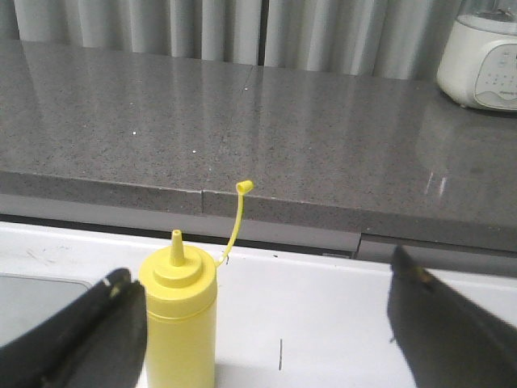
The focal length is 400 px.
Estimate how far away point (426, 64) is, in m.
1.045
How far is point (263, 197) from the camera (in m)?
0.527
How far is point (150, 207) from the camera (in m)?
0.548
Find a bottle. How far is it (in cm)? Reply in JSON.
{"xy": [178, 275], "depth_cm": 29.2}
